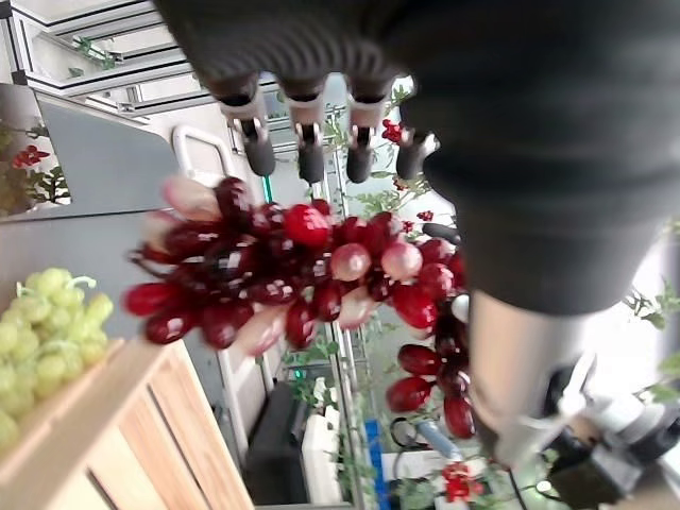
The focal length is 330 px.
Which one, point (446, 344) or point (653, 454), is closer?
point (446, 344)

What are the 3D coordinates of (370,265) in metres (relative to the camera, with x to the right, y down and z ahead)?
(0.011, -0.004, 0.150)

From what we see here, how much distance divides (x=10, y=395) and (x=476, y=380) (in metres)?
0.378

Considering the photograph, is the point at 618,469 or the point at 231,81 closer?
the point at 231,81

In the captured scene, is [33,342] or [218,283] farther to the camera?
[33,342]

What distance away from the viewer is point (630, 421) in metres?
0.269

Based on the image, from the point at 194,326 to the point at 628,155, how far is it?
14.5 centimetres

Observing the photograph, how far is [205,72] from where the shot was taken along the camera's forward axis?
0.076 m

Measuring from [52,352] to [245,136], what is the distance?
32.9 centimetres

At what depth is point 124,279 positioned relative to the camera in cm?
51.7

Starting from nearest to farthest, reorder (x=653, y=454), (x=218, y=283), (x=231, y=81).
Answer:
(x=231, y=81) → (x=218, y=283) → (x=653, y=454)

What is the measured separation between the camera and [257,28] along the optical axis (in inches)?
2.43

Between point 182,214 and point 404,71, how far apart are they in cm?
11.8

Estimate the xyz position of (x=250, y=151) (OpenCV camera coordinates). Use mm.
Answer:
(-42, -54, 146)

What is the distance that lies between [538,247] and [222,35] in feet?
0.232

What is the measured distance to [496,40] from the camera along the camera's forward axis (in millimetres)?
44

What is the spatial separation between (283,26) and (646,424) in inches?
14.35

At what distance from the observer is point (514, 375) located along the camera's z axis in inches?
3.19

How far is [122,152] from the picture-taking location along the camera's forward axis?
57.9cm

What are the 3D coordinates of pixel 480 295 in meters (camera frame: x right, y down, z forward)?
(0.030, 0.005, 0.075)

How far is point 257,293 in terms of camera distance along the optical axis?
14.1cm

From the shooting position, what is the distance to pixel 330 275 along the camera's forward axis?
0.498 feet

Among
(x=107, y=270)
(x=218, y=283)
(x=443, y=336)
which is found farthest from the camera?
(x=107, y=270)
